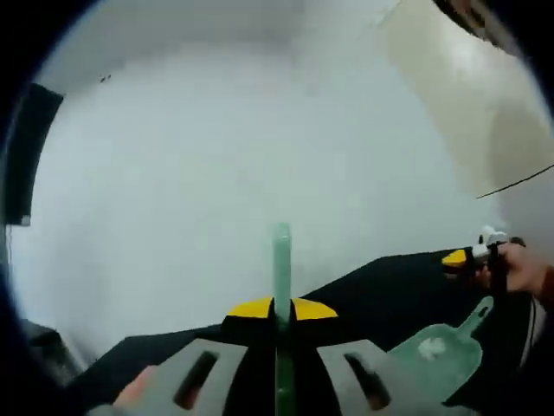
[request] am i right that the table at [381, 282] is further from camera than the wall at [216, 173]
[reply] nope
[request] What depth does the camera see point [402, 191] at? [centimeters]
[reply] 61.4cm
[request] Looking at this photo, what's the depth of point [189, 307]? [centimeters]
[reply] 51.5cm
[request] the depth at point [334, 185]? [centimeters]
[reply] 78.2cm
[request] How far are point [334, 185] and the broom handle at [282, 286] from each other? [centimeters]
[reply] 74.6cm
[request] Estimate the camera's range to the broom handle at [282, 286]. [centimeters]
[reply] 9.2cm
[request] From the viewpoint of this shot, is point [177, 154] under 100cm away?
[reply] yep
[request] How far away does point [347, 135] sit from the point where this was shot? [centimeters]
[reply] 80.7cm
